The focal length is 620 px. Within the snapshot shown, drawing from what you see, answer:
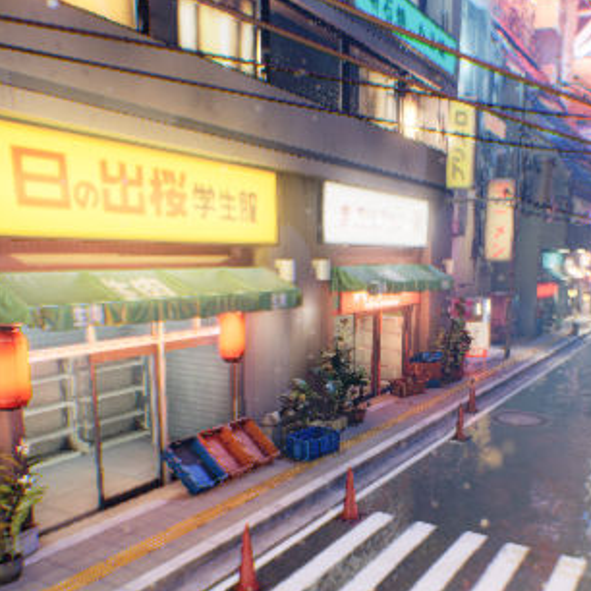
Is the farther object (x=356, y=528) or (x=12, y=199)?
(x=356, y=528)

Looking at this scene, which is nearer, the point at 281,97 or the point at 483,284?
the point at 281,97

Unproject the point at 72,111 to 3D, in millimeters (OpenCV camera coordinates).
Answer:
(-2679, -2221, 8750)

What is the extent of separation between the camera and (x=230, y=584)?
7559mm

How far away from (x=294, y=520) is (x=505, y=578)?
133 inches

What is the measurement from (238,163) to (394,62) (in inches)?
244

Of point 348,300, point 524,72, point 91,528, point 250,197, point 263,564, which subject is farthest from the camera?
point 524,72

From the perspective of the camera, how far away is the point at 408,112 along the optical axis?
17741 millimetres

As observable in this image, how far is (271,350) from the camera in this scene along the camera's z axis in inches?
496

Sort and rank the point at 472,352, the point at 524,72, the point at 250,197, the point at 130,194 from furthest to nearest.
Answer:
the point at 524,72 > the point at 472,352 > the point at 250,197 > the point at 130,194

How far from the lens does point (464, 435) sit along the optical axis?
43.2 feet

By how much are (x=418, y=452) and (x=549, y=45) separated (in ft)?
149

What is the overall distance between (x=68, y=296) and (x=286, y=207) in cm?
549

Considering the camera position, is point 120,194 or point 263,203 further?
point 263,203

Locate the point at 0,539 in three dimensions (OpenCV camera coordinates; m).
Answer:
(-3.42, 2.95, 7.69)

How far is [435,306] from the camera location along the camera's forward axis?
60.8 feet

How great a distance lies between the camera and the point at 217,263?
11303 millimetres

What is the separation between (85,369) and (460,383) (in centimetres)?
1063

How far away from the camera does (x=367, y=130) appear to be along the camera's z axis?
14.7 m

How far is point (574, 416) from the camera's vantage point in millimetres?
14966

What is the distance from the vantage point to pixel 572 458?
11725mm

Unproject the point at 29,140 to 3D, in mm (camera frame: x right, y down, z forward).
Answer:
(-3082, -1781, 8440)

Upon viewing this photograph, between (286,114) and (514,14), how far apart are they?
36.5m
